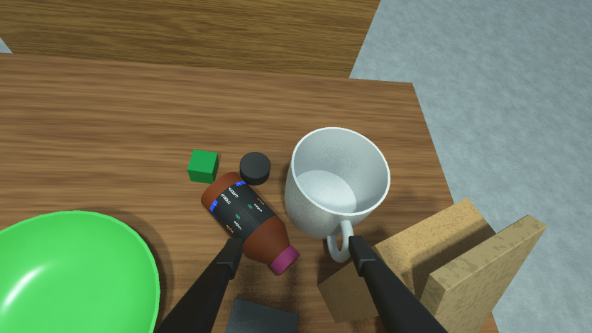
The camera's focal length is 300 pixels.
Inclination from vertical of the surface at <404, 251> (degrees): 90
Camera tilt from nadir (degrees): 32
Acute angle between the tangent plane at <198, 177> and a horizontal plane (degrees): 90
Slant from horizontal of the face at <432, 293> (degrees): 90
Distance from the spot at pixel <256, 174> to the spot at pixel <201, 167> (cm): 6.3
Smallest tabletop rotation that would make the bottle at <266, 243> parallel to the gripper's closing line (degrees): 47
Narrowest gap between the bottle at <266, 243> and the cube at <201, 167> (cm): 1.9
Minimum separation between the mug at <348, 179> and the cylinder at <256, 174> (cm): 2.5
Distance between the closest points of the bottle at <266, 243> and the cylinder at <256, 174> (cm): 0.9
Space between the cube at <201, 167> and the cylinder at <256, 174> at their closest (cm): 2.7
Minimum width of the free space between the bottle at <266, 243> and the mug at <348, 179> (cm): 1.4
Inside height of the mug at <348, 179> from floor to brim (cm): 8.1
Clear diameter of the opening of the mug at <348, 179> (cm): 9.4
